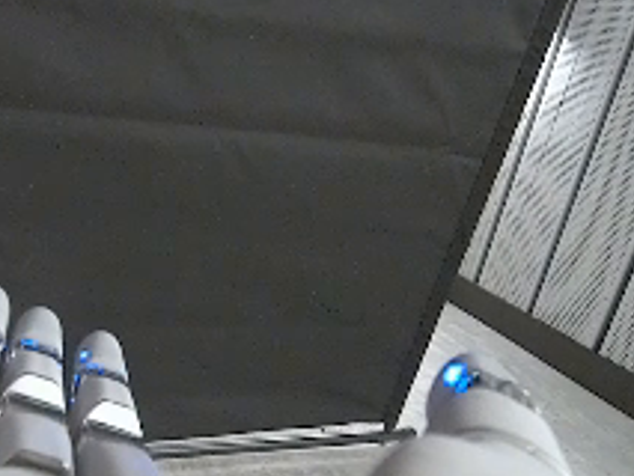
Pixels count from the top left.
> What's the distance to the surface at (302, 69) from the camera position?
Roughly 74.7 centimetres.
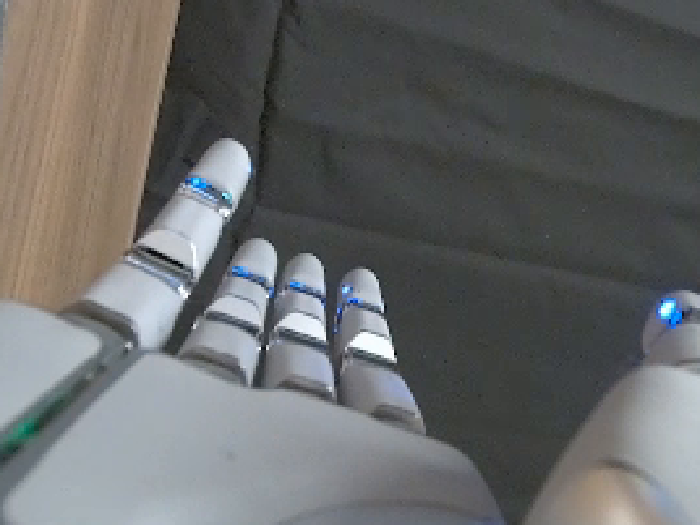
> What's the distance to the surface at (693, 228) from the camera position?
Roughly 70.7 centimetres.
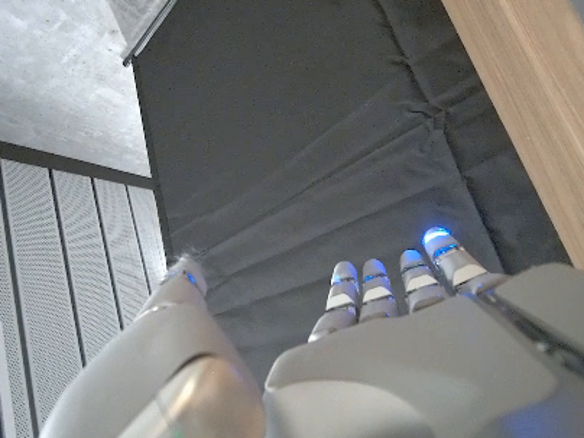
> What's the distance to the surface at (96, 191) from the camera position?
Roughly 164.2 centimetres.
